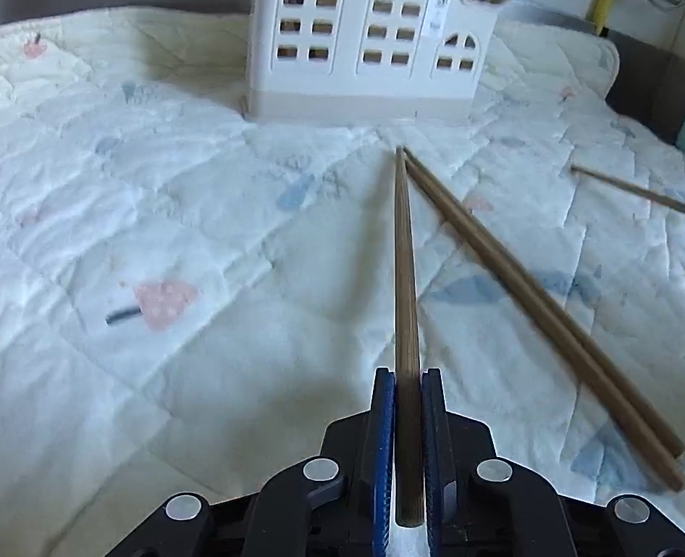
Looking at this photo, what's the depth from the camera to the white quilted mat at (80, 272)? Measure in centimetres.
I'd estimate 17.3 centimetres.

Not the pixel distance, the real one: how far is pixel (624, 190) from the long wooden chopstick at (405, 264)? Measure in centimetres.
It comes to 24.2 centimetres.

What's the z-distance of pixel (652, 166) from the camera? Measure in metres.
Close to 0.349 metres.

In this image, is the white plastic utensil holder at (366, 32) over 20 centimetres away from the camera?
yes

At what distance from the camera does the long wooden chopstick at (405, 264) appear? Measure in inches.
It's 6.7 inches away.

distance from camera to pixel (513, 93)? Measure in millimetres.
It's roughly 460 millimetres from the lens.

